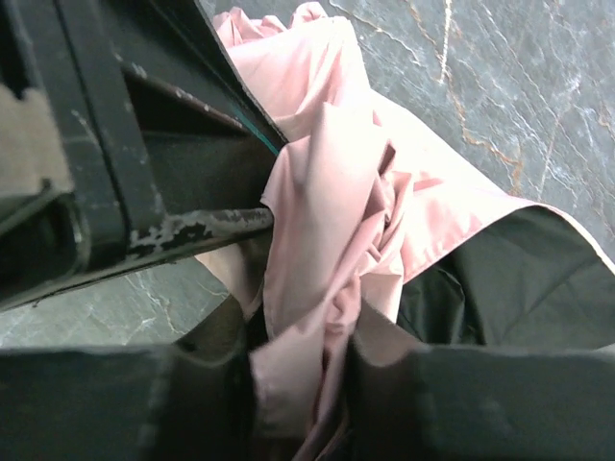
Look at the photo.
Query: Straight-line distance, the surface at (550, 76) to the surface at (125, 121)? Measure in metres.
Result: Roughly 0.234 metres in a straight line.
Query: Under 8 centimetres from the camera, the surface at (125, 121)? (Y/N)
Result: Y.
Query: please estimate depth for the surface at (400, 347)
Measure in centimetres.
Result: Close to 7.4 centimetres.
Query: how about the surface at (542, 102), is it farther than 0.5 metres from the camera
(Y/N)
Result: N.
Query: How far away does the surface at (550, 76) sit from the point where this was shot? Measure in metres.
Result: The surface at (550, 76) sits about 0.202 metres away.
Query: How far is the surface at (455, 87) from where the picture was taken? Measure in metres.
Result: Maybe 0.183 metres.
